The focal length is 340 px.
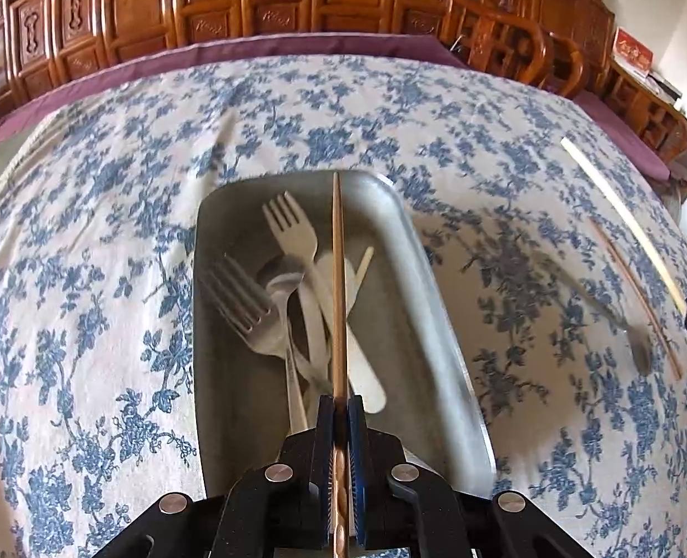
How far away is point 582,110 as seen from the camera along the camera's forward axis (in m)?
0.548

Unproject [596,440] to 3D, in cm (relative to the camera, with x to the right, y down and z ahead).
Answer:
(18.5, 11.0, 17.6)

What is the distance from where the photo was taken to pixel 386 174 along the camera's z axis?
0.299 meters

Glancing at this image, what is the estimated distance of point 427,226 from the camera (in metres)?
0.267

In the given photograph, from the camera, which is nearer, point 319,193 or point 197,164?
point 319,193

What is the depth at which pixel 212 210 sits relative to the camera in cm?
19.3

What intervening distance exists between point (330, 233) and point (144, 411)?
168 mm

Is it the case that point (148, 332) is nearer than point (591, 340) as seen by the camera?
Yes

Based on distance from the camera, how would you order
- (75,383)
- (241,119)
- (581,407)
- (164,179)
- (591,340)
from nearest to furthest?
(75,383) → (581,407) → (591,340) → (164,179) → (241,119)

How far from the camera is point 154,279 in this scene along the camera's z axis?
21.8 cm

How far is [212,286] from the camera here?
0.561 feet

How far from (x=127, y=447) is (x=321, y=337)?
136 millimetres

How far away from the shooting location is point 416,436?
17.6 cm

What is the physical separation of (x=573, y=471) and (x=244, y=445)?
21.4 cm

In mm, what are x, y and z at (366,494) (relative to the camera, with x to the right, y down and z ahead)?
(5, 50, 68)

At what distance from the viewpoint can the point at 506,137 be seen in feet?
1.246

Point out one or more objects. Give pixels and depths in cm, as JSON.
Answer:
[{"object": "metal tray", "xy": [434, 298], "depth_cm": 16.8}, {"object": "white plastic fork", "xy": [289, 226], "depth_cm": 22.0}, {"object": "metal fork", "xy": [242, 303], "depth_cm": 17.7}, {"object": "brown wooden chopstick", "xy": [337, 276], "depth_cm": 15.7}]

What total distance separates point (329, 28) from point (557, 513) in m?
1.253
